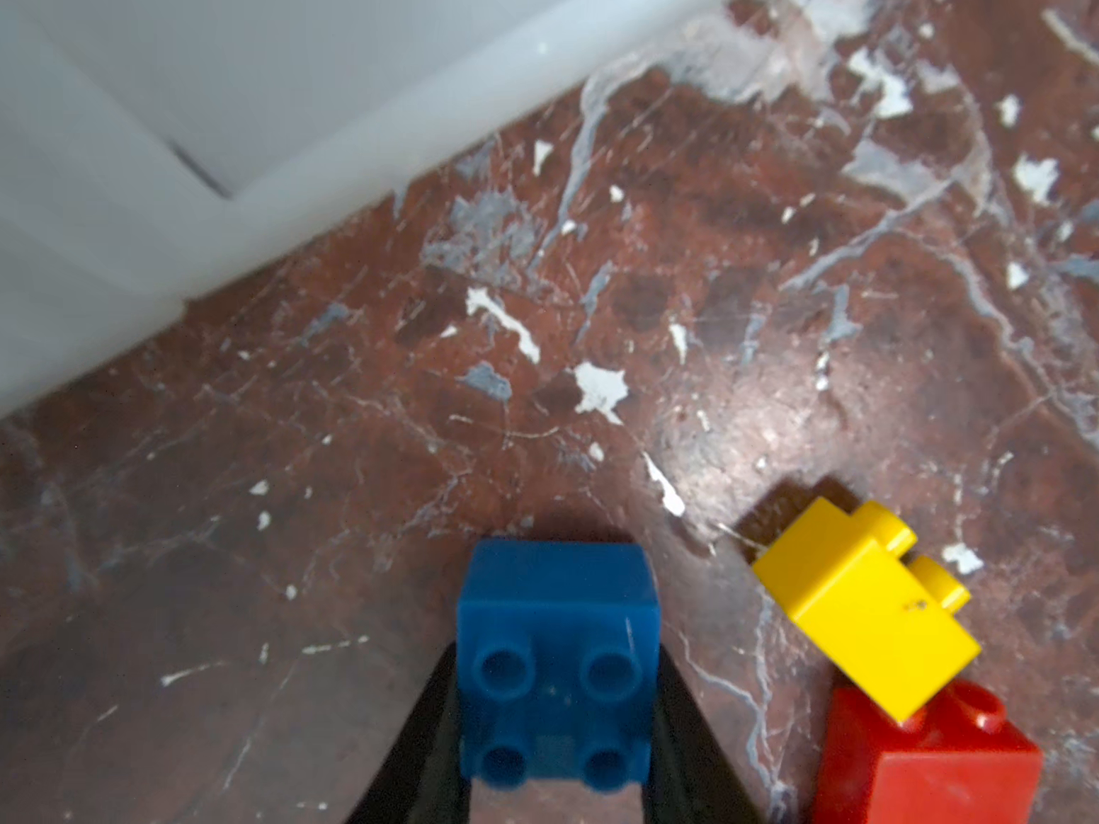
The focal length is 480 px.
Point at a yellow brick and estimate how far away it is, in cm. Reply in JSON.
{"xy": [864, 606], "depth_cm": 8.1}
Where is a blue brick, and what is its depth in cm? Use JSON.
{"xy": [556, 662], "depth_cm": 7.4}
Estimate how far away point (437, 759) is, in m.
0.07
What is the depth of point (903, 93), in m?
0.08
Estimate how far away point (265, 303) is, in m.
0.08
